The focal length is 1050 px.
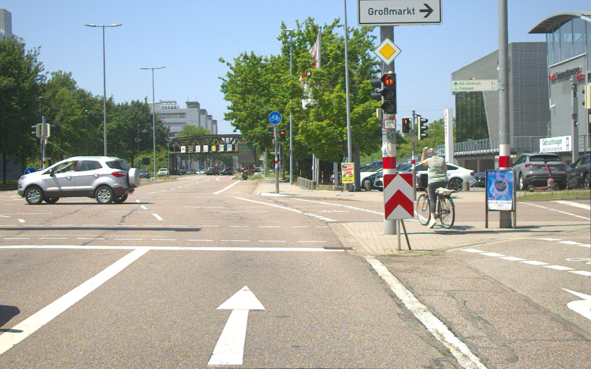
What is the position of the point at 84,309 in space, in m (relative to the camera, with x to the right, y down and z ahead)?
(-2.15, 1.31, 10.83)

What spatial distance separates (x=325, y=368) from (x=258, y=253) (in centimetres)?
948

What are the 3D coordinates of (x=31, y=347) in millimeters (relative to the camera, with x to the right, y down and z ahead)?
(-2131, 1343, 8573)

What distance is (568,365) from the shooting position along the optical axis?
829cm

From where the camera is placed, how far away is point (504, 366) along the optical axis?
324 inches

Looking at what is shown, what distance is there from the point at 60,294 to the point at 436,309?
420 centimetres

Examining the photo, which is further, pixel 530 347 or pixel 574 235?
pixel 574 235

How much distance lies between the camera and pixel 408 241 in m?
19.2

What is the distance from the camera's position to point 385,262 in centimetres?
1586

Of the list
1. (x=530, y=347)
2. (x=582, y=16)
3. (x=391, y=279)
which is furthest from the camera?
(x=582, y=16)

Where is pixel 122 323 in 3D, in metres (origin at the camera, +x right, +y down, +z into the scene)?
(-1.62, 1.35, 10.01)

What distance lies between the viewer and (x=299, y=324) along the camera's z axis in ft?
32.9

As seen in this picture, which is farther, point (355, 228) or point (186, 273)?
point (355, 228)

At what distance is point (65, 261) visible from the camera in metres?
15.8

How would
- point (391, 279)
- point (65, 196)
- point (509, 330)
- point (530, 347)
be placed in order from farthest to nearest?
point (65, 196) → point (391, 279) → point (509, 330) → point (530, 347)

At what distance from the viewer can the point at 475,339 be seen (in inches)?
371

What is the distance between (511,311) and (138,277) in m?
5.05

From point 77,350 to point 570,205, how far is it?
86.3ft

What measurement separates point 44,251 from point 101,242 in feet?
5.66

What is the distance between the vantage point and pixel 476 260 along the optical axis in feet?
53.7

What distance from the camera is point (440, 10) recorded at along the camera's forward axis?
69.0ft

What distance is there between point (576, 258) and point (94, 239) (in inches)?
344

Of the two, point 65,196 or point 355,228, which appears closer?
point 355,228
